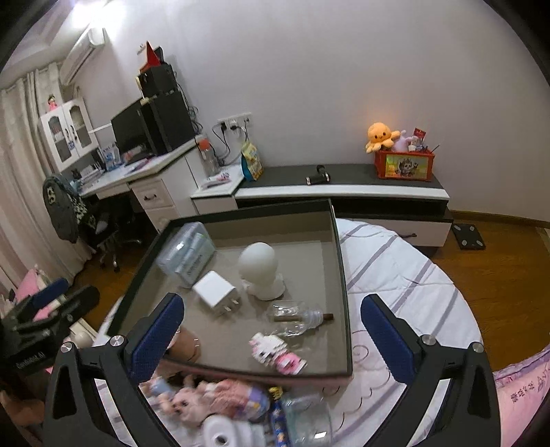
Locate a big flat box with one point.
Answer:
(344,275)

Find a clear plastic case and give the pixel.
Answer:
[187, 253]

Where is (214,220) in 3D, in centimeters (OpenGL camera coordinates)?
(-9.2, 2.5, -33.9)

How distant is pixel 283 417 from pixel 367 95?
1.318 metres

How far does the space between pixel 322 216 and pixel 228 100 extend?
1212 millimetres

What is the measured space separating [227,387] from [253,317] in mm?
107

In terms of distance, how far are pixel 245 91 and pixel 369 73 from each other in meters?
0.736

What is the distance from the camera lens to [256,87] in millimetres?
1034

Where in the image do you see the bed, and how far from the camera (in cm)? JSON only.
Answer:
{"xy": [413, 275], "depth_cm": 22.4}

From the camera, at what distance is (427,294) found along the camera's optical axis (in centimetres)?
19.8

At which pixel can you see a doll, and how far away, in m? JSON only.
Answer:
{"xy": [206, 395], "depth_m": 0.135}

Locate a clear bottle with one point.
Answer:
(296, 318)

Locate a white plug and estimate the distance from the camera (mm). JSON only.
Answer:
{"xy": [215, 292], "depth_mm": 250}

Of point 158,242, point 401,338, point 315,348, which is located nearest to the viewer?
point 401,338

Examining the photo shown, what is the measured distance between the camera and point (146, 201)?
1.124 metres

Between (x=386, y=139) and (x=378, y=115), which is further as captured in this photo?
(x=378, y=115)

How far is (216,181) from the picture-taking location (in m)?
1.206

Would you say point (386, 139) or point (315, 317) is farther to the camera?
point (386, 139)

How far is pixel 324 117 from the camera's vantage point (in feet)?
3.492

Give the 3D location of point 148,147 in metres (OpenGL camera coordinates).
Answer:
(-0.954, 0.688, -1.351)

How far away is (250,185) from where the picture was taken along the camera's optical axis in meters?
1.214

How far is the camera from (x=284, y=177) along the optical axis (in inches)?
47.03

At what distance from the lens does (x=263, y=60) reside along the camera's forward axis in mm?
909
